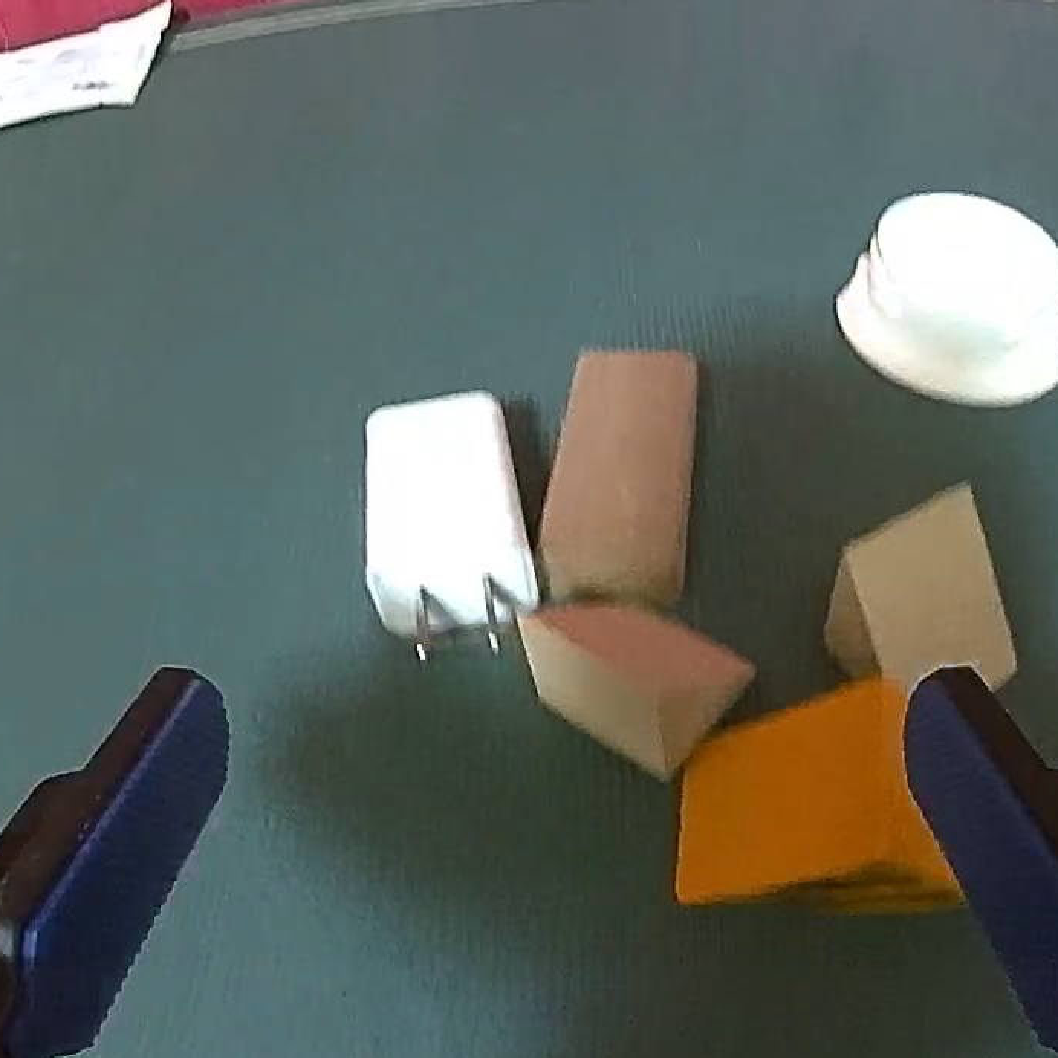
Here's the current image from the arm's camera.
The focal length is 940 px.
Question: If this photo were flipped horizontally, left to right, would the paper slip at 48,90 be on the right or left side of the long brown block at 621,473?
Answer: right

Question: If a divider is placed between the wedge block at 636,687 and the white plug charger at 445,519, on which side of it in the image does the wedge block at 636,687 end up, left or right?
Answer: right

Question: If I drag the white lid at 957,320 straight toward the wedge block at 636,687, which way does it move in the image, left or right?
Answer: left

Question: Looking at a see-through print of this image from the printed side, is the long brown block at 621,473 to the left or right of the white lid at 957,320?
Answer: left

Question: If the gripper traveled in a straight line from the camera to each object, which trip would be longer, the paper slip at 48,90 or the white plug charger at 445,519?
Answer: the paper slip

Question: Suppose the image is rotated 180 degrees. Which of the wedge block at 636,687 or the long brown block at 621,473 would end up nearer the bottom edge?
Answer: the long brown block

